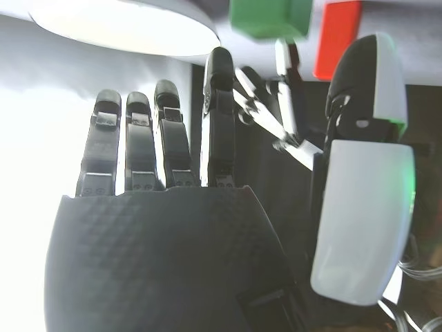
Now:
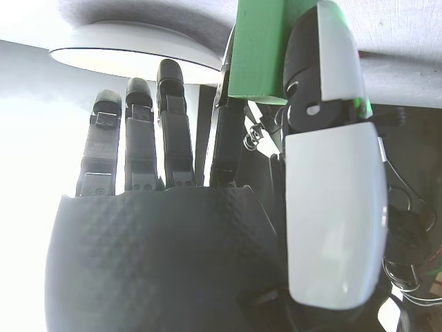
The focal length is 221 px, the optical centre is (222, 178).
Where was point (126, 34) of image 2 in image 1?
out of view
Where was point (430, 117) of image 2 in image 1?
[426, 97]
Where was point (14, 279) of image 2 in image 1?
[7, 266]
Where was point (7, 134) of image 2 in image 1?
out of view
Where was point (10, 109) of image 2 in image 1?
out of view
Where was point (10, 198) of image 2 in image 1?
out of view
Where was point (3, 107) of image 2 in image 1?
out of view
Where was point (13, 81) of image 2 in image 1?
out of view
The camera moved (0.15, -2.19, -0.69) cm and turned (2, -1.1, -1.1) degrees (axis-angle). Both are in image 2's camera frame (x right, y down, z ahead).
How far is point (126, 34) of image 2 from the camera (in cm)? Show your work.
Same point in image 1: out of view, so can't triangulate
Depth by eye ≈ 15.9 cm
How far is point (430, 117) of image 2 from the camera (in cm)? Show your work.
Same point in image 1: (426, 97)
Lens distortion: too large to triangulate
Depth by eye ≈ 49.3 cm
